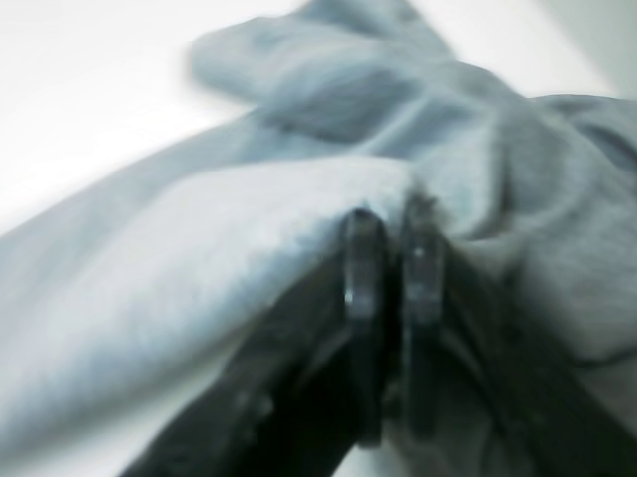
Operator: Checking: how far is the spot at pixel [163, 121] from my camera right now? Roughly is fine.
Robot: approx. 31 cm
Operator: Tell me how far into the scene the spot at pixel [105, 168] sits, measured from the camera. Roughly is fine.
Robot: approx. 30 cm
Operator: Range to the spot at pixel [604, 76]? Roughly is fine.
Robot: approx. 35 cm
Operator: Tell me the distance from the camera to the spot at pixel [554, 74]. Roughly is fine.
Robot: approx. 34 cm
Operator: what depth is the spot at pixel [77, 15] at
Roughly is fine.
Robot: approx. 33 cm
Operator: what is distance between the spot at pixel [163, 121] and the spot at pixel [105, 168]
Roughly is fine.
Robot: approx. 4 cm
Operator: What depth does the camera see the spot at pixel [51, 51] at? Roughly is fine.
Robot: approx. 32 cm
